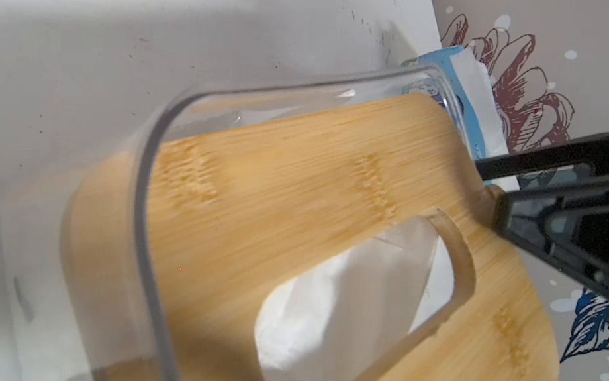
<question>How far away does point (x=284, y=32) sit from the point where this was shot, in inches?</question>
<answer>Around 12.5 in.</answer>
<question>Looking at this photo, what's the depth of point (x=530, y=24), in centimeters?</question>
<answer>Around 66.7 cm.</answer>
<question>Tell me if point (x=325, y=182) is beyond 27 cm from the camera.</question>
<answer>No.</answer>
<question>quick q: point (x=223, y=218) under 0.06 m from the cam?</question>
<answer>No.</answer>
